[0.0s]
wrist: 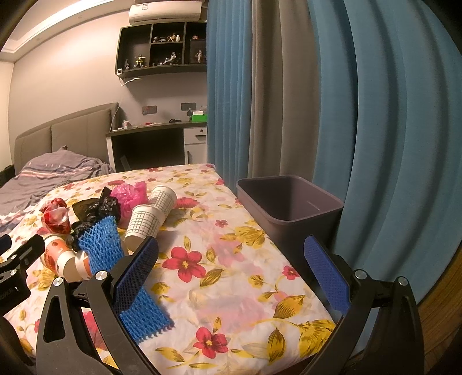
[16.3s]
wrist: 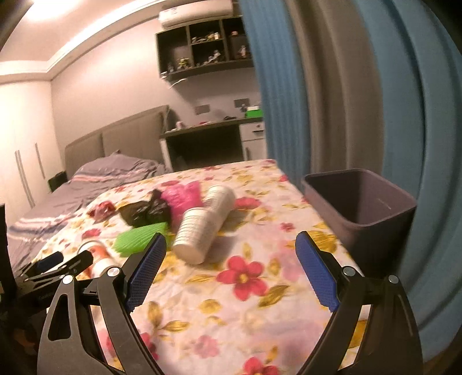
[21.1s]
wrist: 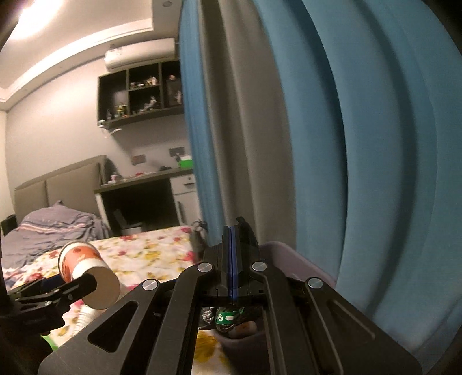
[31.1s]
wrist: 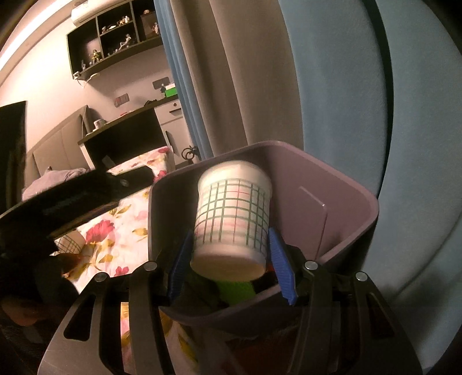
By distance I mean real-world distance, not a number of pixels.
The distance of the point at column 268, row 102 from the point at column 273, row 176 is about fourteen centimetres.
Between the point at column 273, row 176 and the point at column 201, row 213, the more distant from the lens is the point at column 273, row 176.
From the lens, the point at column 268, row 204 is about thirteen centimetres away.
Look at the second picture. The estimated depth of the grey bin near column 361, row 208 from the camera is forty-three centimetres.
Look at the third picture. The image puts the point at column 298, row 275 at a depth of thirty-five centimetres.
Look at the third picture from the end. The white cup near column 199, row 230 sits twenty-seven centimetres from the camera.
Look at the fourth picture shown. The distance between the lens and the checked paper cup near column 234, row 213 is eleven centimetres.
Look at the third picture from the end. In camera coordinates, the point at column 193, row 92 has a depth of one hundred eighty-two centimetres.
